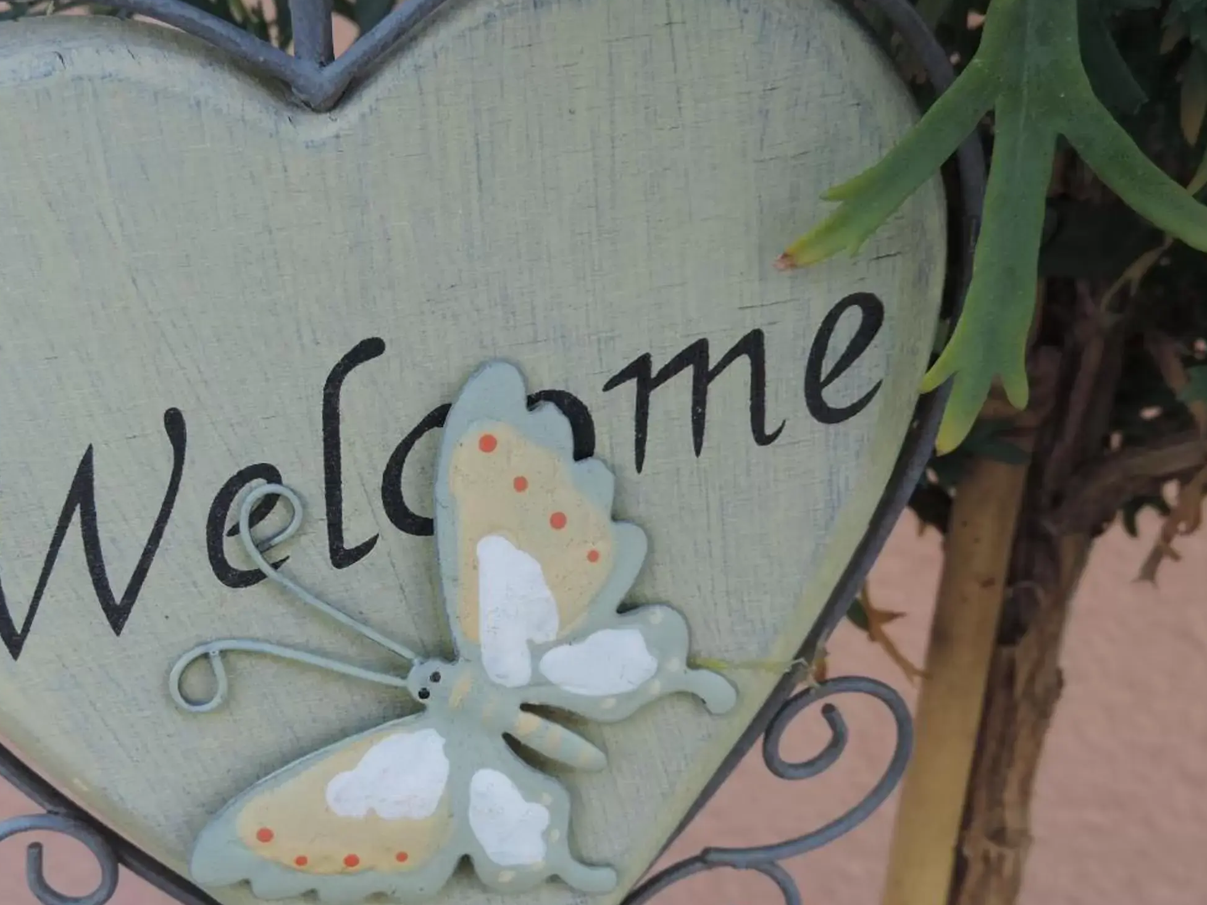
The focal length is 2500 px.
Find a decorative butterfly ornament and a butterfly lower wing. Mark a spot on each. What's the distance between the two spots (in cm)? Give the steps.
Decorative butterfly ornament: pixel (470, 701), depth: about 33.2 cm
Butterfly lower wing: pixel (344, 820), depth: about 33.6 cm
Offset in the image plane: about 2.3 cm
Depth offset = 33.6 - 33.2 = 0.4 cm
Distance = sqrt(offset in the image plane^2 + depth offset^2) = sqrt(2.3^2 + 0.4^2) = 2.3 cm
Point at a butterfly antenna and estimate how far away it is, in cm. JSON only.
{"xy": [296, 592], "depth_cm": 32.5}
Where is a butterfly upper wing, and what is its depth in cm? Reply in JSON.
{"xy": [550, 562], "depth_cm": 32.6}
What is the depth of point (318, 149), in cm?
30.6
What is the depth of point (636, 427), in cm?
32.7
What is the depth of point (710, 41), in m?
0.309
